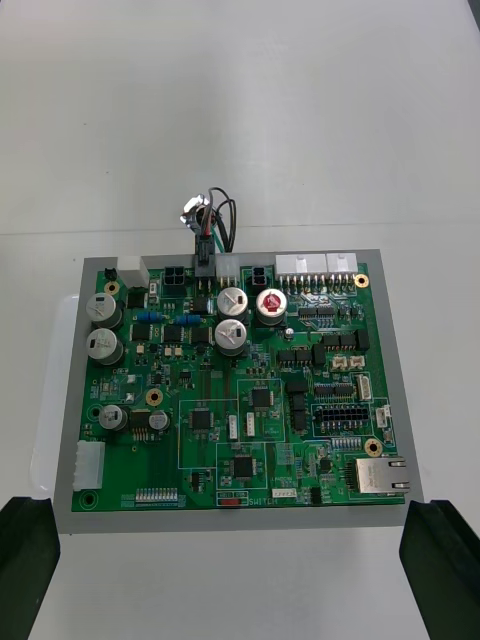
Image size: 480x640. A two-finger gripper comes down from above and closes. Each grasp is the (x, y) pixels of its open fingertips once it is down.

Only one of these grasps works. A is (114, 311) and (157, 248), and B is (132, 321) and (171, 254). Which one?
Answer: A

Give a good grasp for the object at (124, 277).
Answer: [[129, 304], [152, 257]]

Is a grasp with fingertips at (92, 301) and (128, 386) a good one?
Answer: No

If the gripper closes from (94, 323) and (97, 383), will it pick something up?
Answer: No

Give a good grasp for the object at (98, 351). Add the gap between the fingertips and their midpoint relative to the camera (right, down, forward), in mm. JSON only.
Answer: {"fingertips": [[76, 354], [140, 340]], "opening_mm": 38, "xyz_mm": [-74, 15, 231]}

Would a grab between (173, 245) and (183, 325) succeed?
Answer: Yes

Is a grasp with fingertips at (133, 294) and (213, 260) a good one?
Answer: No

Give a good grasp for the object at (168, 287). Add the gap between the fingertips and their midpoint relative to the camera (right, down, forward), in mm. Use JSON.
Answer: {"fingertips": [[176, 307], [178, 261]], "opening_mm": 32, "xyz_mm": [-36, -23, 246]}

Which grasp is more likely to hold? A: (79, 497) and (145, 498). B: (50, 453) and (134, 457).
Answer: B

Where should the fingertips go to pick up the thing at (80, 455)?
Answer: [[59, 464], [123, 465]]

